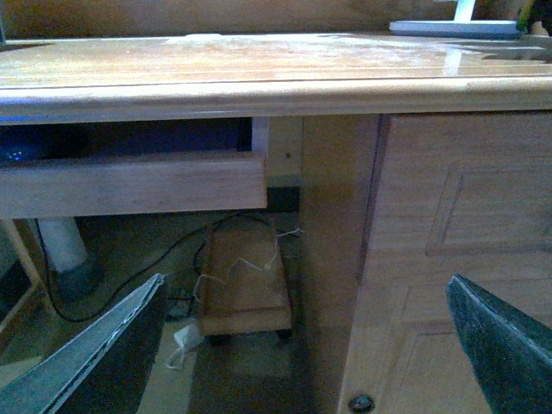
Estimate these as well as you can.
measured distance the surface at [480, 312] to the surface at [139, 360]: 0.086 meters
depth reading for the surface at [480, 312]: 0.086 meters
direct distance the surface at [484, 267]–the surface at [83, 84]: 0.436 meters
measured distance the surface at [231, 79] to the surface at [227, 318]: 0.826 meters
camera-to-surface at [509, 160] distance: 0.315 meters
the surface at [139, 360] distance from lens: 0.084 meters
